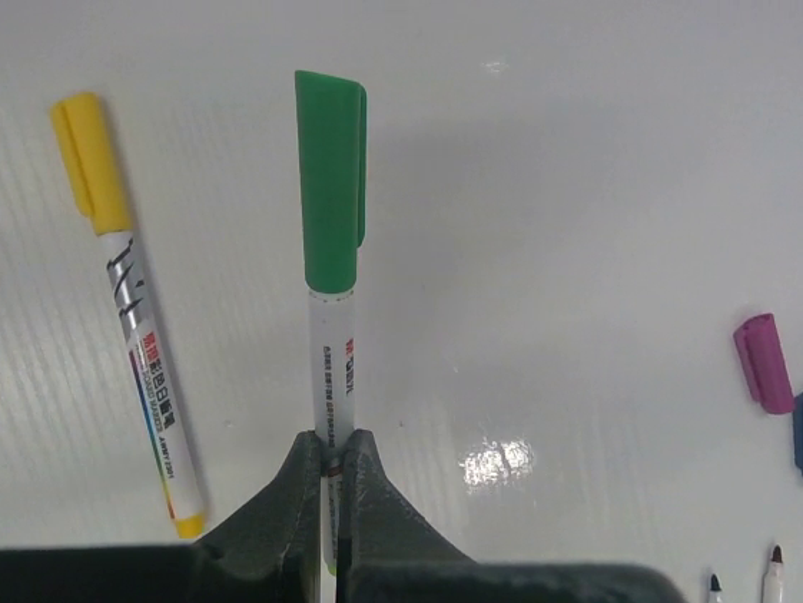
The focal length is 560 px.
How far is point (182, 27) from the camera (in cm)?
17.2
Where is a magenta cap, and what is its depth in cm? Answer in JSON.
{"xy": [757, 343], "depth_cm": 22.0}
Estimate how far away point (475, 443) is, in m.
0.207
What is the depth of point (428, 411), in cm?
20.2
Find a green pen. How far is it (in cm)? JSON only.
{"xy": [328, 100], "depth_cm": 9.2}
